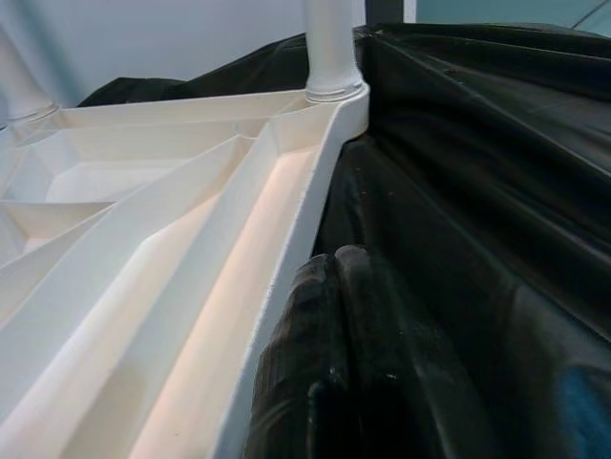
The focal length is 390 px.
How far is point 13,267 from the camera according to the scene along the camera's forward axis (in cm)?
17.1

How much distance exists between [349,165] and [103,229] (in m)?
0.161

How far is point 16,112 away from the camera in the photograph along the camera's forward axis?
0.325 meters

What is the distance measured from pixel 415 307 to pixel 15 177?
0.349 m

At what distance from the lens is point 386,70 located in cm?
33.4

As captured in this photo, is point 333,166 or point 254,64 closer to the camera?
point 333,166

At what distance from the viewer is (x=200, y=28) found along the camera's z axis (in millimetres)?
472

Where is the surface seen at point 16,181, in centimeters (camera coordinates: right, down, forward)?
(-22.8, -3.6, 30.3)

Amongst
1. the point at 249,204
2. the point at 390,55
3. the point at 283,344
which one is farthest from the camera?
the point at 390,55

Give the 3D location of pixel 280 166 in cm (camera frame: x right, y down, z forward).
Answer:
(-1.9, -4.4, 28.3)

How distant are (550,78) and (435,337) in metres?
0.298

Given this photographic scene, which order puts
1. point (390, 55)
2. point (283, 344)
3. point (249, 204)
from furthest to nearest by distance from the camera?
point (390, 55)
point (249, 204)
point (283, 344)

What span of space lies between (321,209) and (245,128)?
106 millimetres

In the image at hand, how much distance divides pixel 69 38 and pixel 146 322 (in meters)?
0.458

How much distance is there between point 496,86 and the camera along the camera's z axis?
28.2cm

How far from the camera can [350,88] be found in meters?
0.298

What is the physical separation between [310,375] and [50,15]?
552 millimetres

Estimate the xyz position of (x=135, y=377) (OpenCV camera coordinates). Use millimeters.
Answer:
(-60, 53, 136)

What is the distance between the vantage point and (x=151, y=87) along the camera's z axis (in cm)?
43.9

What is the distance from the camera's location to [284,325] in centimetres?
6.7

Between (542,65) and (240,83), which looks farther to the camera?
(240,83)

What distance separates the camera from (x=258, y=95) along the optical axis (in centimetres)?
31.8

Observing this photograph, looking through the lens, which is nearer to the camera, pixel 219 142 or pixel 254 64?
pixel 219 142
